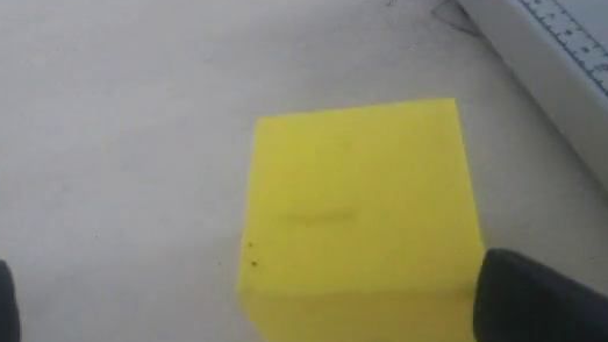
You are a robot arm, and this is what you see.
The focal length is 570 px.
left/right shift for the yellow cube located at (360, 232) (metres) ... right 0.027
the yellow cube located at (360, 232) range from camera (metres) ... 0.147
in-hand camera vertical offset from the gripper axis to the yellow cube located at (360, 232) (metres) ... up 0.004
